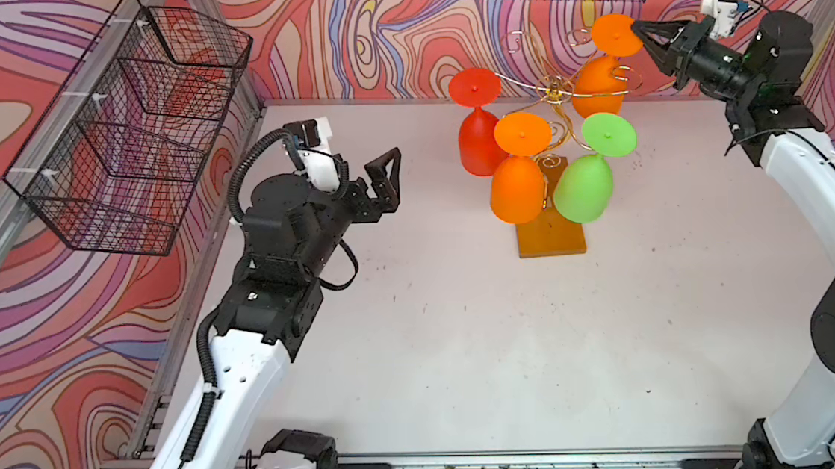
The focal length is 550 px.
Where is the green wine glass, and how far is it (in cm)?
(582, 187), 80.0 cm
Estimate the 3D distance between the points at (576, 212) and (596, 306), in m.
0.198
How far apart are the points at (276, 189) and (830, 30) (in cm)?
109.8
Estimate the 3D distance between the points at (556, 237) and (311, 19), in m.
0.655
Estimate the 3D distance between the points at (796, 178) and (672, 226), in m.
0.483
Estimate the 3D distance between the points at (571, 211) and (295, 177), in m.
0.434
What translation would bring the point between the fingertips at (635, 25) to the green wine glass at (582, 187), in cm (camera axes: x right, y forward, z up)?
-7.2, 1.5, -23.2
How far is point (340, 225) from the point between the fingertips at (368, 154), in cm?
13.4
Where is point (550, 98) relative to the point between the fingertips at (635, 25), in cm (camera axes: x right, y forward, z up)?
-11.9, 2.1, -10.3
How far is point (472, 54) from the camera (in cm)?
119.8
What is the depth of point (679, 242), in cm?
101.1
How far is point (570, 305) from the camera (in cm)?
92.9
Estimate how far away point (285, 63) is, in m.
1.200
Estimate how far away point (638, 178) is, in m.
1.124
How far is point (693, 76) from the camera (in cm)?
73.6
